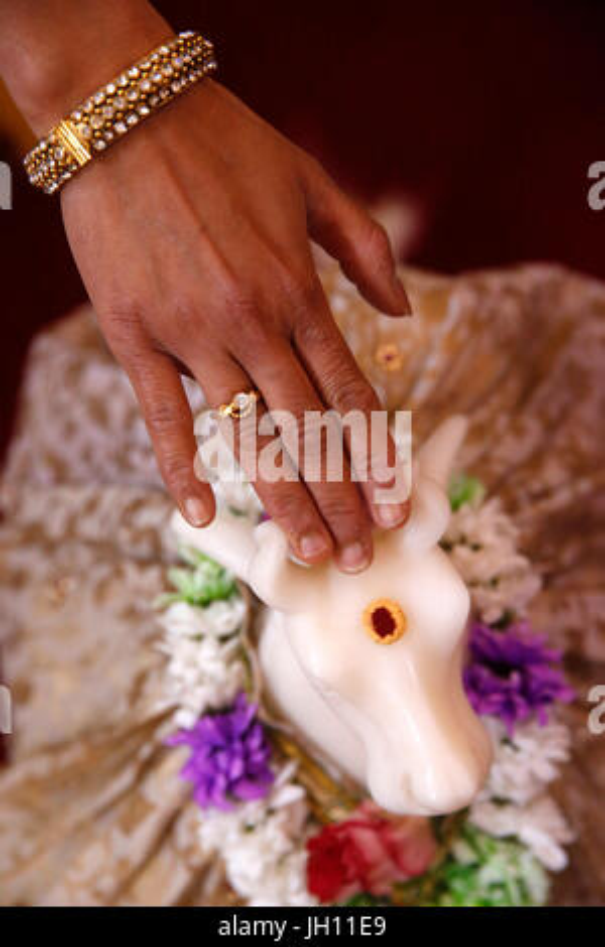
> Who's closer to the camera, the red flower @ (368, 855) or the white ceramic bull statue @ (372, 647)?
That would be the white ceramic bull statue.
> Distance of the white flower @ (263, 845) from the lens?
It's 49.7 centimetres away.
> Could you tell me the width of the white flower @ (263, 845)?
Approximately 5.1 centimetres.
